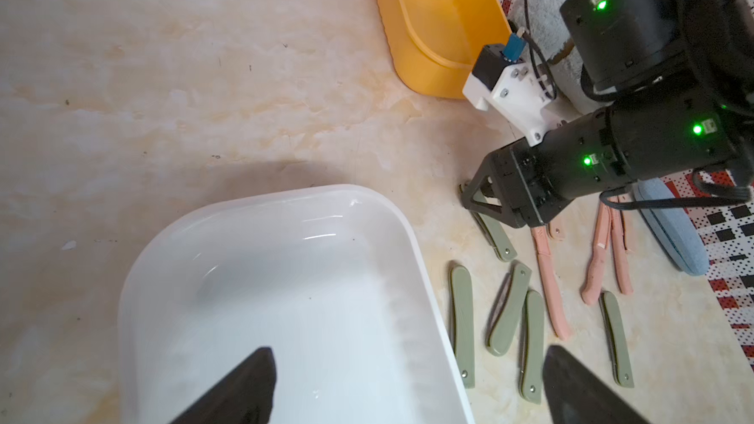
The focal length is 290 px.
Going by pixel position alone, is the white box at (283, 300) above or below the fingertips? Above
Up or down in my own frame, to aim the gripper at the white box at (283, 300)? Down
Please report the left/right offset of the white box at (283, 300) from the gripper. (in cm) Left: 9.4 cm
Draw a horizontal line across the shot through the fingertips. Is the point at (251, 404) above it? No
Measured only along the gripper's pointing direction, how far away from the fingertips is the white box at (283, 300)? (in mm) 100 mm
